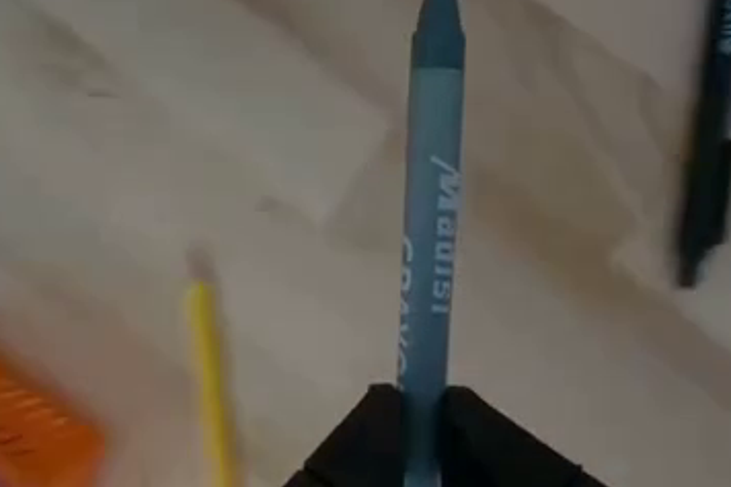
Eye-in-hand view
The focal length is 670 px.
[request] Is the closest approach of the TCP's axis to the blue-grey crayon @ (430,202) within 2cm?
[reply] no
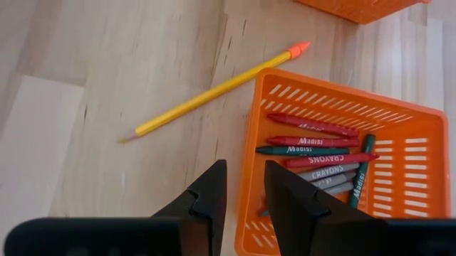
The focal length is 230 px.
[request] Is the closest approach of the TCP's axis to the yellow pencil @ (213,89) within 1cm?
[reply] no
